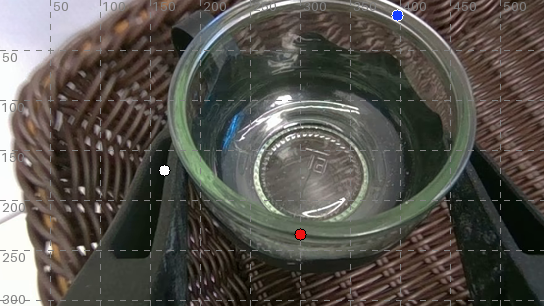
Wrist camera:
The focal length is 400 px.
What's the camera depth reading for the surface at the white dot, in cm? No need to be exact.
11 cm

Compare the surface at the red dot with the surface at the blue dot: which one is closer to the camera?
The surface at the red dot

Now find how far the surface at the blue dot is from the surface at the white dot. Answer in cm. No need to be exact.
8 cm

